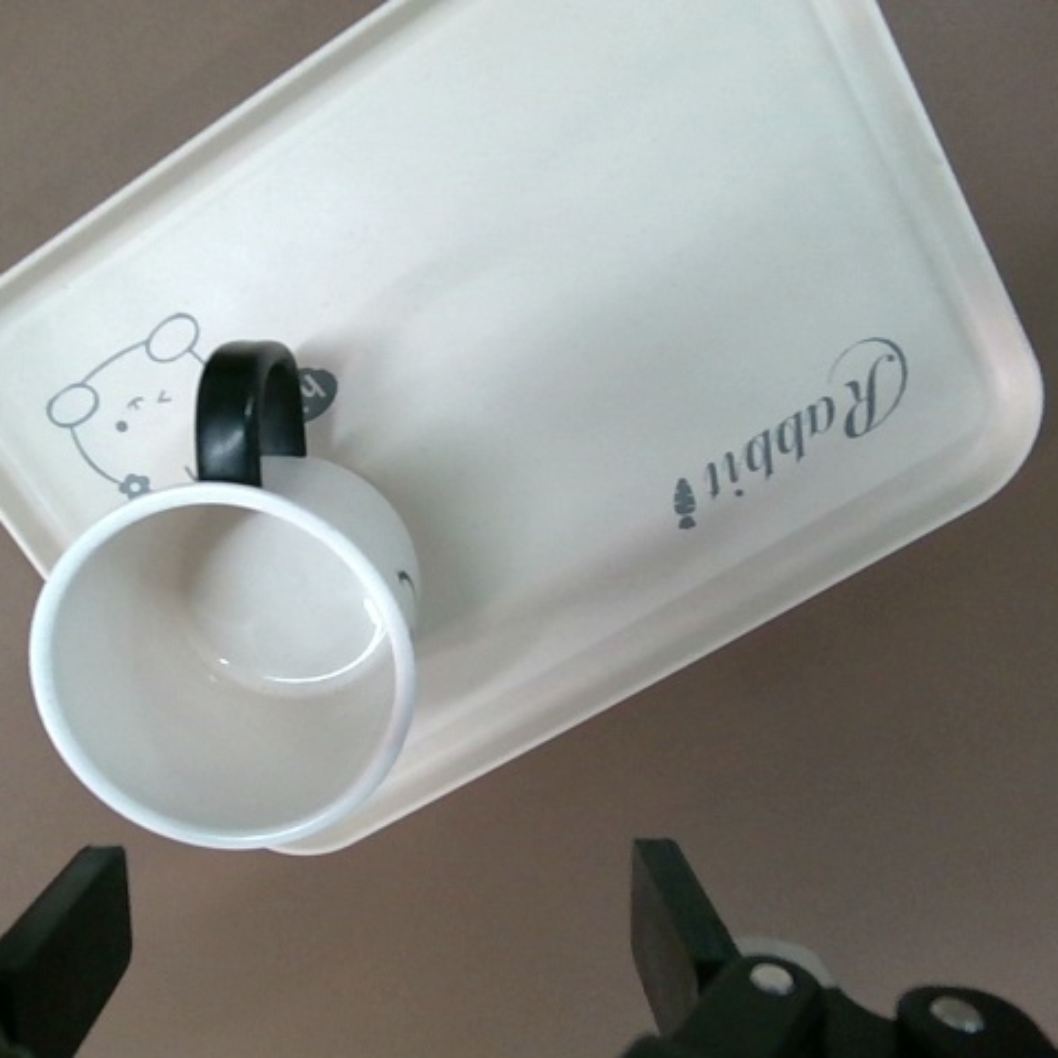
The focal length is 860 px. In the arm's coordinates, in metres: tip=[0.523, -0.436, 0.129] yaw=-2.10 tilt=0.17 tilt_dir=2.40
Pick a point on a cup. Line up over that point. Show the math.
Cup: pixel (223, 673)
Where the gripper would land: (405, 735)
Gap right in the picture ≈ -0.069 m
Gap up in the picture ≈ -0.016 m, after correcting for the viewing angle (in raw pixels, the point is above the landing spot)
Picture right, in the arm's axes = (cos(yaw), sin(yaw)) = (cos(-2.10), sin(-2.10)) = (-0.505, -0.863)
Picture up, in the arm's axes = (-sin(yaw), cos(yaw)) = (0.863, -0.505)
Move = gap right × picture right + gap up × picture up = -0.069 × (-0.505, -0.863) + (-0.016) × (0.863, -0.505) = (0.021, 0.068) m
Goal = tip + move = (0.523, -0.436) + (0.021, 0.068) = (0.544, -0.368) m
Length of the move = √(0.021² + 0.068²) = 0.071 m
Lined up already (within 0.02 m)? 0.071 ≥ 0.02, so no
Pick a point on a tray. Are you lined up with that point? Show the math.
Tray: pixel (624, 276)
Where the gripper would land: (405, 735)
Gap right in the picture ≈ 0.066 m
Gap up in the picture ≈ 0.114 m
Picture right, in the arm's axes = (cos(yaw), sin(yaw)) = (cos(-2.10), sin(-2.10)) = (-0.505, -0.863)
Picture up, in the arm's axes = (-sin(yaw), cos(yaw)) = (0.863, -0.505)
Move = gap right × picture right + gap up × picture up = 0.066 × (-0.505, -0.863) + 0.114 × (0.863, -0.505) = (0.065, -0.115) m
Goal = tip + move = (0.523, -0.436) + (0.065, -0.115) = (0.588, -0.551) m
Length of the move = √(0.065² + (-0.115)²) = 0.132 m
Lined up (within 0.02 m)? 0.132 ≥ 0.02, so no
